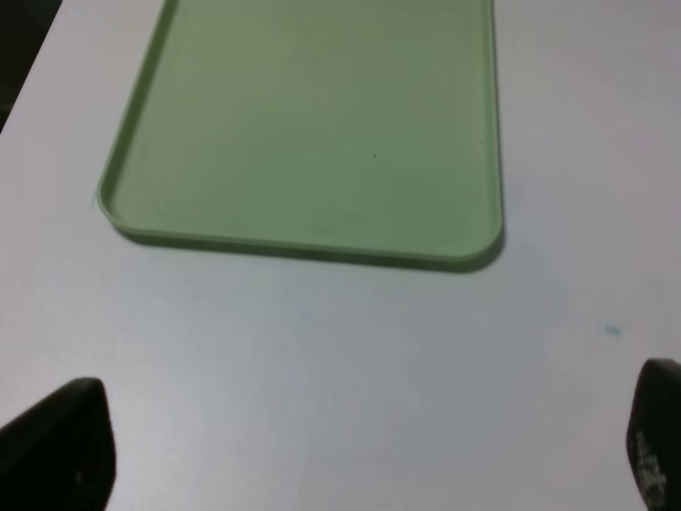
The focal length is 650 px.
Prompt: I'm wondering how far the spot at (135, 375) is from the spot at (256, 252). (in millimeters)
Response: ~106 mm

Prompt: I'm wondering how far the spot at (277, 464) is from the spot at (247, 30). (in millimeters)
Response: ~352 mm

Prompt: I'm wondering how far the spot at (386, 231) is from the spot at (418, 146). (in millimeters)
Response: ~80 mm

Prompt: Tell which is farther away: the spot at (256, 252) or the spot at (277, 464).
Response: The spot at (256, 252)

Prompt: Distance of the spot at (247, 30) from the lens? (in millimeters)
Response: ~536 mm

